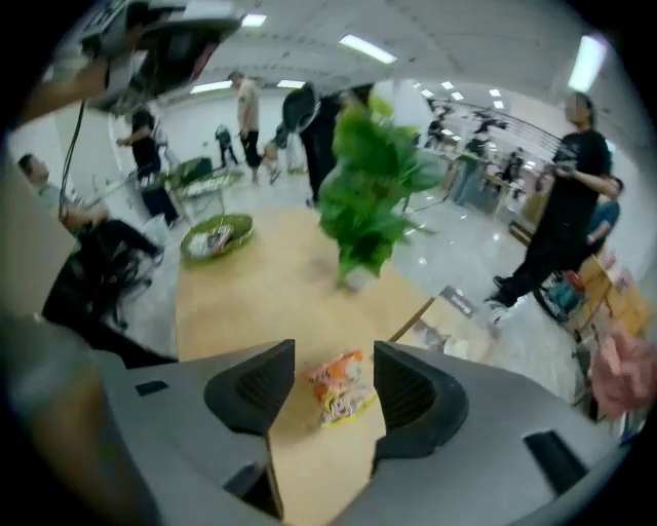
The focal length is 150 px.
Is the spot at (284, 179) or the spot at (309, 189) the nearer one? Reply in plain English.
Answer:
Depth-wise, of the spot at (284, 179) and the spot at (309, 189), the nearer is the spot at (309, 189).
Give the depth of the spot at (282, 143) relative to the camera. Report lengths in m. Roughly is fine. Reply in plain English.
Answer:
From where the picture was taken, the spot at (282, 143) is about 2.4m away.
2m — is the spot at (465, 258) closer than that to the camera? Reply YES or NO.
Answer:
YES
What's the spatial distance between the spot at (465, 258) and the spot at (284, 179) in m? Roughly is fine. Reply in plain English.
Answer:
Straight-line distance, the spot at (465, 258) to the spot at (284, 179): 3.1m.
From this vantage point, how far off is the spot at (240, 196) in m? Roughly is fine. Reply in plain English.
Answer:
The z-distance from the camera to the spot at (240, 196) is 2.0m.
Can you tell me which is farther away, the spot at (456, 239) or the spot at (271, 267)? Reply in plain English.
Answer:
Of the pair the spot at (456, 239) and the spot at (271, 267), the one farther out is the spot at (456, 239).
